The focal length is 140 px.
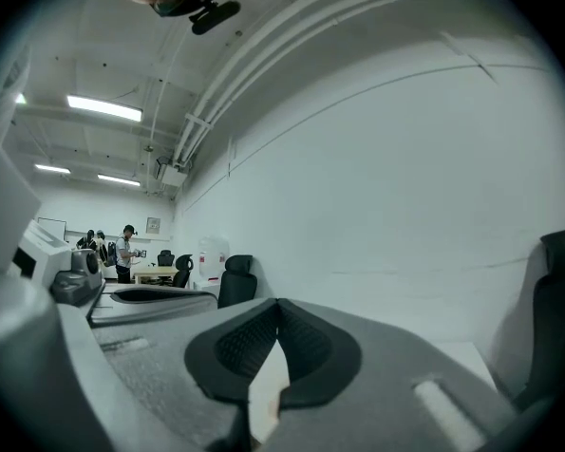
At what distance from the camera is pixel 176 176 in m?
2.732

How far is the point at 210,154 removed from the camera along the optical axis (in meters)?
2.403

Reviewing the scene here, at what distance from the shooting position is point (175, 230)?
3862mm

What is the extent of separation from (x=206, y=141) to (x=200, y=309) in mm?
3732

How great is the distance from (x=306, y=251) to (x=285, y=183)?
51.1 centimetres

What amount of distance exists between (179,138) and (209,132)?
2.659 ft

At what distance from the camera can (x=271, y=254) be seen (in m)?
1.032

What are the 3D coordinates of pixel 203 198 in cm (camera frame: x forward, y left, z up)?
(221.7, 133.5, 46.0)

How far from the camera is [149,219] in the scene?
12.200 feet

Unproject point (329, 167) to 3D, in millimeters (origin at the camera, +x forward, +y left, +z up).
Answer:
(804, -286, 349)

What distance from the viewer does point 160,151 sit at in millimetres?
2430

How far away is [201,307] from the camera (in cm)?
11.1

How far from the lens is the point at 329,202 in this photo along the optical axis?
2.571 feet

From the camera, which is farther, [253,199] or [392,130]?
[253,199]

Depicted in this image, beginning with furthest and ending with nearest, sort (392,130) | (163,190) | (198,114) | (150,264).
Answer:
(163,190)
(150,264)
(198,114)
(392,130)

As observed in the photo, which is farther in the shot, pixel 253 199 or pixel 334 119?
pixel 253 199

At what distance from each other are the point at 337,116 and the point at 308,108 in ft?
1.058

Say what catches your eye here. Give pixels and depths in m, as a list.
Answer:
- white wall [401,172]: 0.542 m
